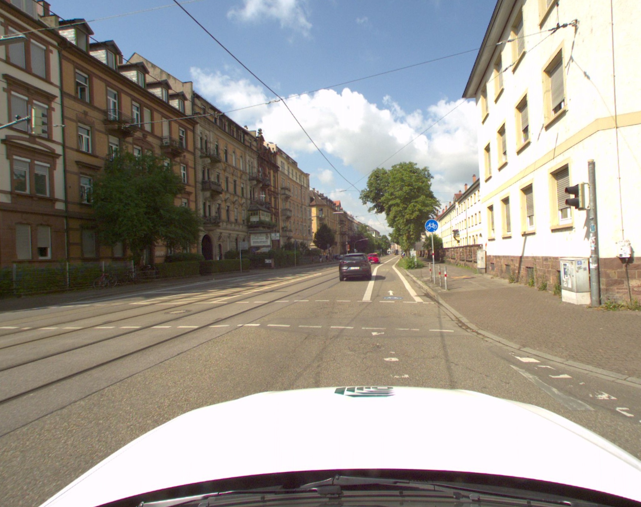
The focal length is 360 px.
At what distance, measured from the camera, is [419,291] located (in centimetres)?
1398

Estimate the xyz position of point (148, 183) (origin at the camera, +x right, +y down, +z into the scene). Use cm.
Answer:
(-1095, -450, 2454)

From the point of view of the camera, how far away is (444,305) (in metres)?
10.2

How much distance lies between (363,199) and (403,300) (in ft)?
118

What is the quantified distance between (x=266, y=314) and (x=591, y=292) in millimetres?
7799

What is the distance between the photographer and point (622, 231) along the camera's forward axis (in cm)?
704

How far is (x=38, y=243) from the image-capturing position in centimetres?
2353

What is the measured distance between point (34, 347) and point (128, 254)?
2502 cm

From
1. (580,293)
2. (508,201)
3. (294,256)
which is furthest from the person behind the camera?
(294,256)

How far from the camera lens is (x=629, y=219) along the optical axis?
22.9ft

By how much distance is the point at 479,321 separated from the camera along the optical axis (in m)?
7.45

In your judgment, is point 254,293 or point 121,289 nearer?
point 254,293

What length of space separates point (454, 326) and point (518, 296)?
3.38 meters

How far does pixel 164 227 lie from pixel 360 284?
15.0 metres

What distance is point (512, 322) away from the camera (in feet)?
23.2

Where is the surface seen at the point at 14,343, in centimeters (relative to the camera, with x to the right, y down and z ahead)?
(-599, 176, 785)

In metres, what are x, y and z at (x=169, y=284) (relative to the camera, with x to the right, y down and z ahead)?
(-9.18, 1.89, 23.32)

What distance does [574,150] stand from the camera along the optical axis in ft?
27.2

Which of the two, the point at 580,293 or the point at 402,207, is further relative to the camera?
the point at 402,207

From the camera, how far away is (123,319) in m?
10.2

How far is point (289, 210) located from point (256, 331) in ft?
196

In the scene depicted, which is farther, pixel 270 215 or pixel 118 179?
pixel 270 215

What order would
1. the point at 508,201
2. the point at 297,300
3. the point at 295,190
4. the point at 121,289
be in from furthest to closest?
1. the point at 295,190
2. the point at 121,289
3. the point at 508,201
4. the point at 297,300
